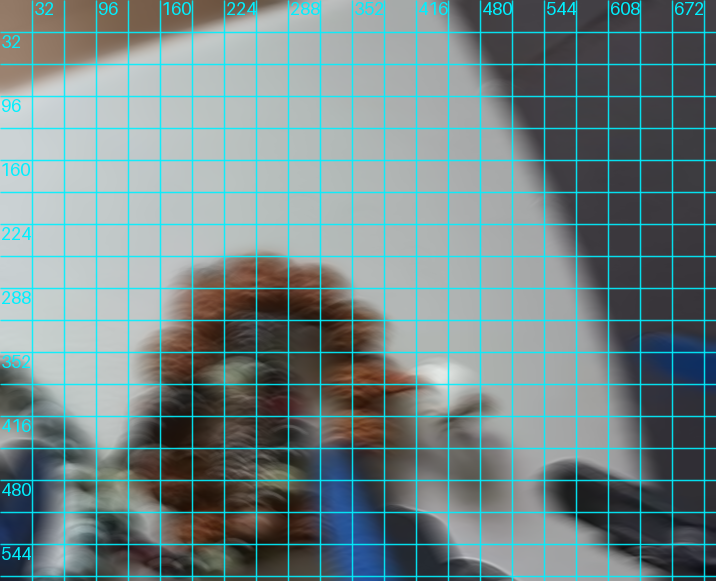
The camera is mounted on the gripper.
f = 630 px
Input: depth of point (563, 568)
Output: About 260 mm.
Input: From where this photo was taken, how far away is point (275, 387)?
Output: That's 187 mm.
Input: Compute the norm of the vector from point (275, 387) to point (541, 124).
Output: Close to 569 mm.
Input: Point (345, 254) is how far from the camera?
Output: Around 226 mm.
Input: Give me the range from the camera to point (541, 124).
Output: I'd estimate 663 mm.
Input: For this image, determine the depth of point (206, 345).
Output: 177 mm from the camera.
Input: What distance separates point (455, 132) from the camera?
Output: It's 259 mm away.
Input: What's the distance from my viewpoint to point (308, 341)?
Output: Maybe 215 mm.
